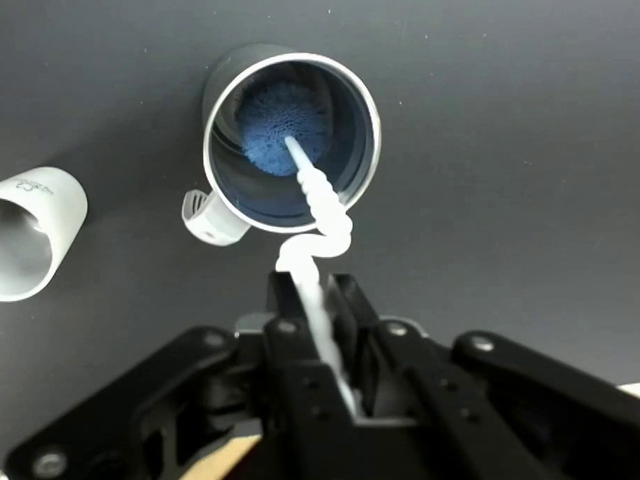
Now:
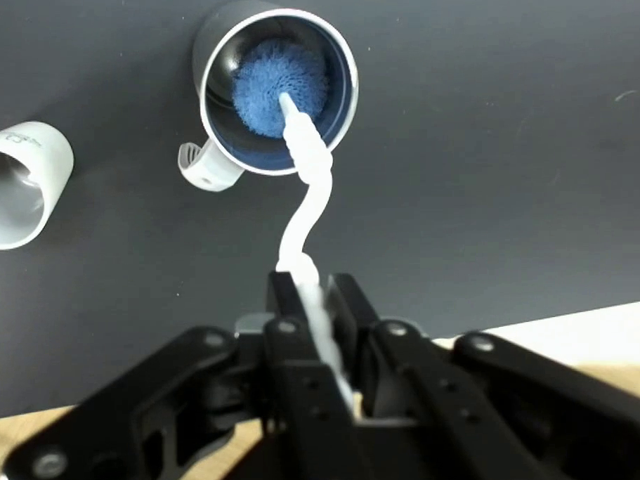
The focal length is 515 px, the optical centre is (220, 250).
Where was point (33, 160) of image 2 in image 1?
[42, 209]
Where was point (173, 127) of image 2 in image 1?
[192, 176]
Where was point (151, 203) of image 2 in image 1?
[165, 253]
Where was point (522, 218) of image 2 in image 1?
[560, 281]
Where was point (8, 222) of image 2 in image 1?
[15, 271]
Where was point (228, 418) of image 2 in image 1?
on the gripper
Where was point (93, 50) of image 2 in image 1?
[112, 96]
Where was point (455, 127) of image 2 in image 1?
[488, 185]
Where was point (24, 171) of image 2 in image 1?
[34, 219]
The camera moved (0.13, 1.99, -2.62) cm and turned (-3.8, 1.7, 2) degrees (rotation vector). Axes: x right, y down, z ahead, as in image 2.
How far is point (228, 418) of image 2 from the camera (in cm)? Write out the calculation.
Match in image 1: it moves with the camera, so can't triangulate
Depth by eye ≈ 12.2 cm
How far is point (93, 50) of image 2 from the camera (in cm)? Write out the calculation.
Match in image 1: (112, 96)
Lens distortion: small
With the camera's turn undone = (112, 96) rotated by (3.8, -1.7, -2) degrees = (87, 61)
Parallax in y = 61 - 50 = 11 px
Pixels from centre = 61 - 250 = -189 px
Depth = (focal length * move down - pixels from centre * move ahead) / parallax = (515 * 1.99 - (-189) * (-2.62)) / 11 = (1024.85 - 495.18) / 11 = 529.67 / 11 = 48.2 cm
